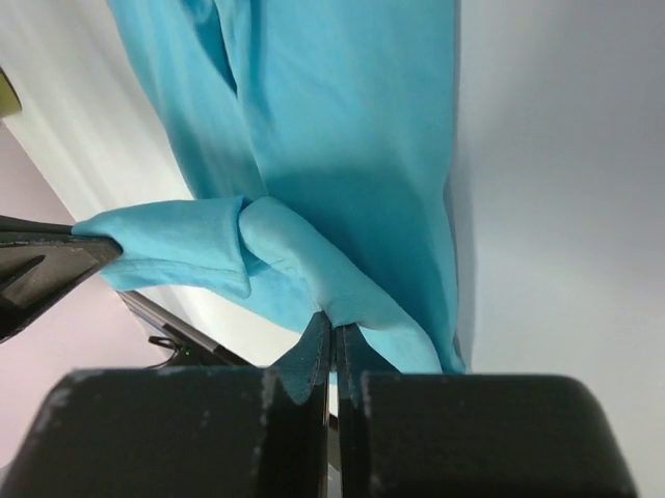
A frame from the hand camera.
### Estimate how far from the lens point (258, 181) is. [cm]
23

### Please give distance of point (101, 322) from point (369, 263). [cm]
85

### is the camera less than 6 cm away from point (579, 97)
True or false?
False.

